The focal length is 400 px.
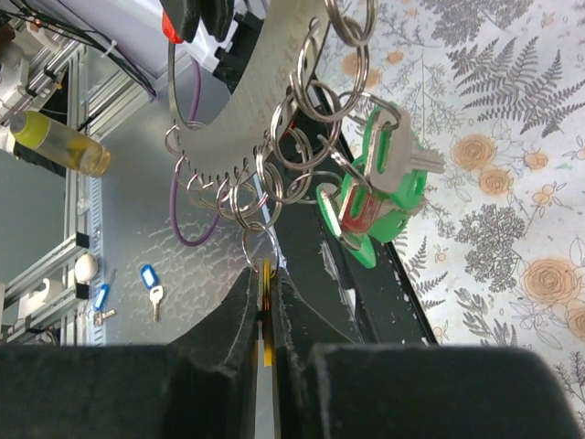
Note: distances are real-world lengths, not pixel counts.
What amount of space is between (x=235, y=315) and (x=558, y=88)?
0.442 meters

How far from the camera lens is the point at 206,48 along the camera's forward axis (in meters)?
0.441

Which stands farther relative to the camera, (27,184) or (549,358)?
(27,184)

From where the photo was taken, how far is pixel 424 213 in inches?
16.82

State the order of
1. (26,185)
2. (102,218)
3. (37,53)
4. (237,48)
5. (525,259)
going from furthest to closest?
(26,185) > (37,53) > (102,218) > (237,48) > (525,259)

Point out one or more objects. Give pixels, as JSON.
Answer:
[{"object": "thin yellow key", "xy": [268, 324]}]

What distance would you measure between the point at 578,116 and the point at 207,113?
1.684 feet

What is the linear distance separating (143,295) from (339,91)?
0.419 m

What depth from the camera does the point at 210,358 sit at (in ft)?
0.125

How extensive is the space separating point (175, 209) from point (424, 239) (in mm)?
376

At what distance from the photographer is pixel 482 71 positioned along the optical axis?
1.471 ft

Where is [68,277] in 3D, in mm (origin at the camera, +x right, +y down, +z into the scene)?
(-419, 108, 707)

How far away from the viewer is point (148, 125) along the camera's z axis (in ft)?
2.487

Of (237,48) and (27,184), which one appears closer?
(237,48)

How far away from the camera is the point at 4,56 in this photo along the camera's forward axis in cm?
113.6

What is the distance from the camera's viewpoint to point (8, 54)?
1146 millimetres

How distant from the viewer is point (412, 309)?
0.403m

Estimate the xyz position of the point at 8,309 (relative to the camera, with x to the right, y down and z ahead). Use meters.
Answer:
(-0.603, 0.191, 0.794)
